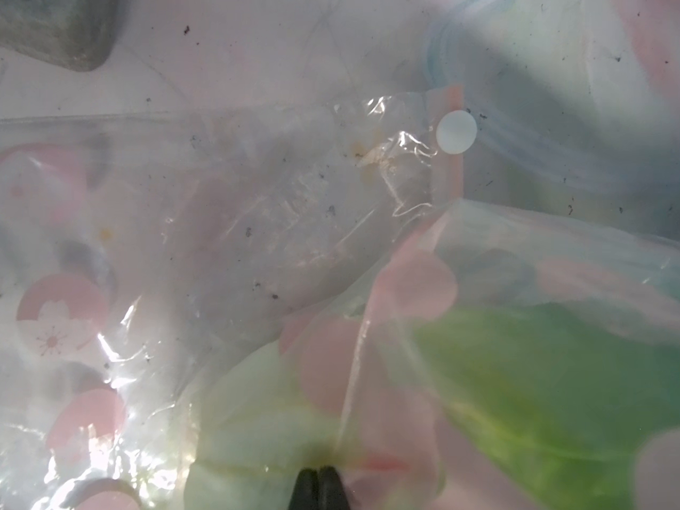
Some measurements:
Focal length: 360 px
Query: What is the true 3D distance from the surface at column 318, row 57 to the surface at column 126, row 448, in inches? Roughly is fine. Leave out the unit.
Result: 6
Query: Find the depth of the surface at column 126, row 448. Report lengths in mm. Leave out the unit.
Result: 132
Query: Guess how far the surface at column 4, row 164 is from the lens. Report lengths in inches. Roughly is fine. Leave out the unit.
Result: 4
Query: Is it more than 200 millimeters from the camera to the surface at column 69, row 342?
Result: no
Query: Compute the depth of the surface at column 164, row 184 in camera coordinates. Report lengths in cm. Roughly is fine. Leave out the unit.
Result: 13
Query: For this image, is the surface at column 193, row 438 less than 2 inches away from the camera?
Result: no
